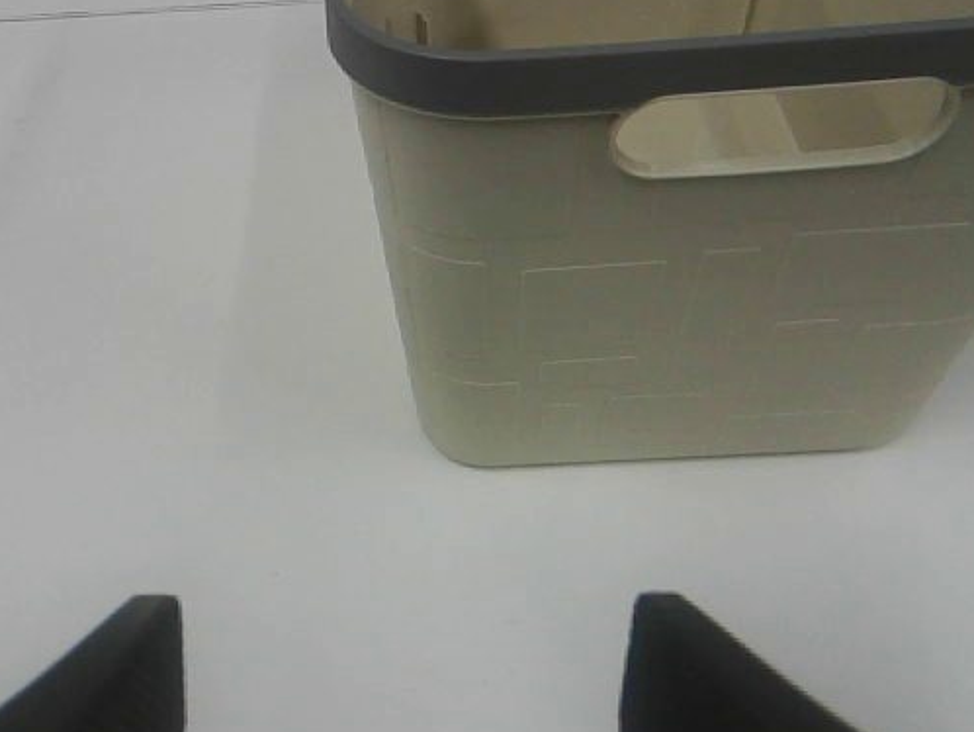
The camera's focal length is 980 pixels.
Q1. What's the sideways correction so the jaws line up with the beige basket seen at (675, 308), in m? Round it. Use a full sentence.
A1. Centering the tool tip on the beige basket seen at (675, 308) calls for a sideways translation of 0.10 m right.

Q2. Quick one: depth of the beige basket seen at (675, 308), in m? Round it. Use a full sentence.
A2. The beige basket seen at (675, 308) lies at roughly 0.33 m from the camera.

